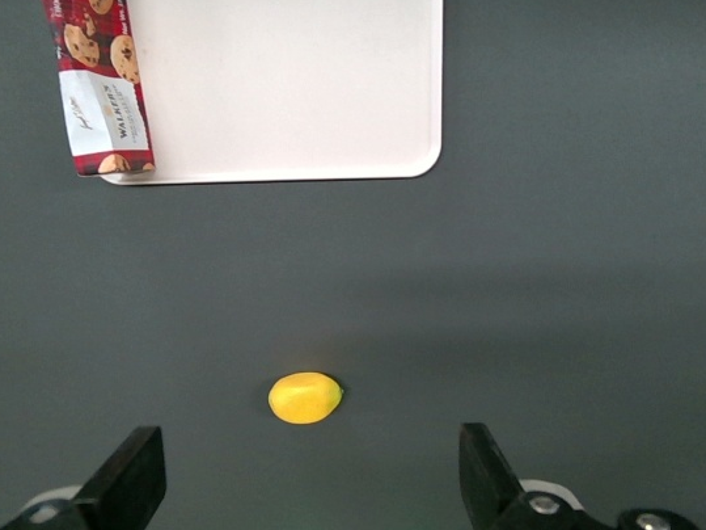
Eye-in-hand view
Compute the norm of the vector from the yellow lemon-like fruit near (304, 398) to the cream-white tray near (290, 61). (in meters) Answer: Just about 0.366 m.
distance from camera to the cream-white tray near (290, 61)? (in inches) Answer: 20.8 in or so.
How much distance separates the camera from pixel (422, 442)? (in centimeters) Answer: 63.0 cm, roughly.
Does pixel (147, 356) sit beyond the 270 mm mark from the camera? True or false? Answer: True
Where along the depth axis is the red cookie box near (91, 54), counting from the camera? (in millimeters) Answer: Approximately 469 mm.
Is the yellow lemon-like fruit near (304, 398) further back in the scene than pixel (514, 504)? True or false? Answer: True
